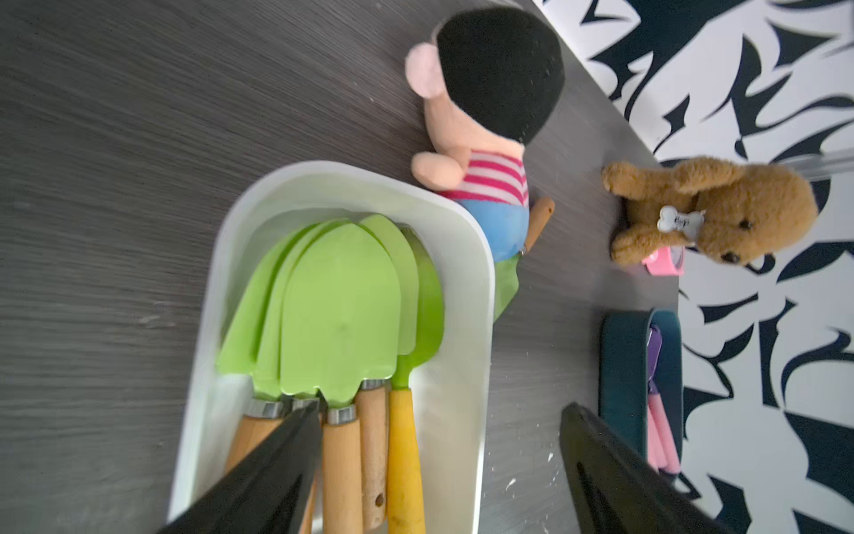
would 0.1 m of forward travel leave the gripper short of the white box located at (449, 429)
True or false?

false

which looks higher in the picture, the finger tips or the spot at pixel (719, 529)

the finger tips

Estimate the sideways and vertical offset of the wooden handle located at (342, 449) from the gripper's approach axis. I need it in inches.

left 2.1 in, down 3.2 in

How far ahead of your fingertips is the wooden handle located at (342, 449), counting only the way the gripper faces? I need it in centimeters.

~4.4 cm

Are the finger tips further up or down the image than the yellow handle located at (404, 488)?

up

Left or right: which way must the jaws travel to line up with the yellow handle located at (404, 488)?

left

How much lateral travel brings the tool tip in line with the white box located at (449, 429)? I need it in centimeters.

right 1.0 cm

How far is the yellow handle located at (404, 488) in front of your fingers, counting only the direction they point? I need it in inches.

~1.7 in

